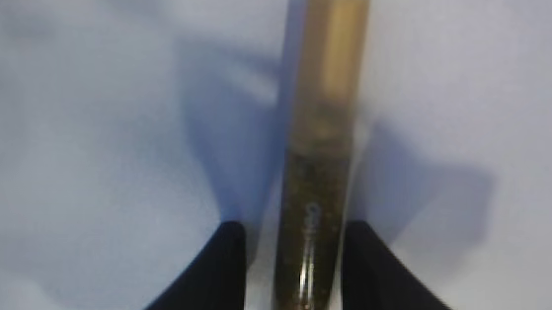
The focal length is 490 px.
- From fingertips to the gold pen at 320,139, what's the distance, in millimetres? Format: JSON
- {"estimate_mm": 39}
